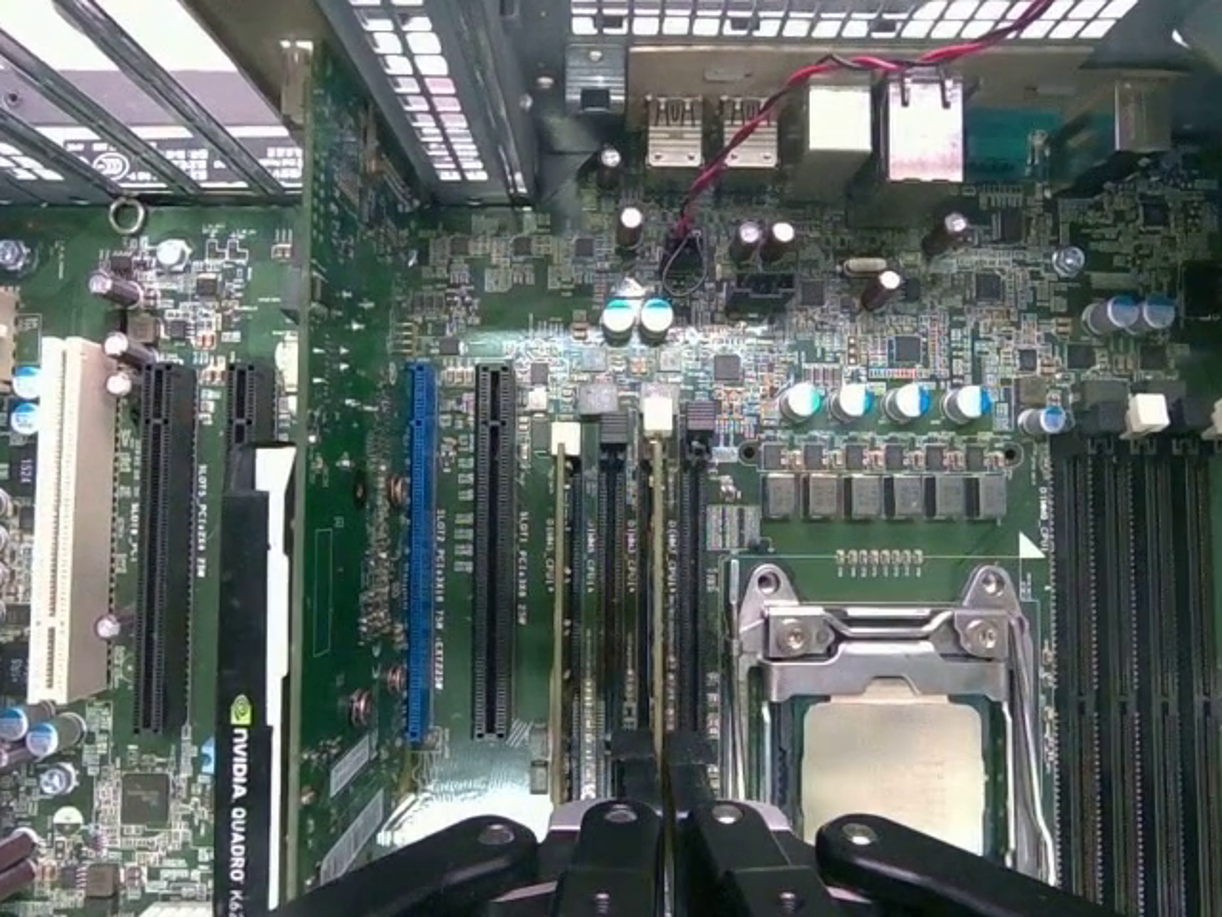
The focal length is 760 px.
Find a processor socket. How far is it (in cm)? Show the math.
Location: (888, 767)
Endpoints: (734, 720), (1037, 723)
Size in the image = sqrt((1037 - 734)^2 + (723 - 720)^2) = 303 px
Real size: about 7.3 cm
Distance = focal length * real size / size in the image = 760 * 7.3 / 303 = 18.3 cm
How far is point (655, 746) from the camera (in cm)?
15.1
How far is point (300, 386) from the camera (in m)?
0.119
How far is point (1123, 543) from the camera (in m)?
0.186
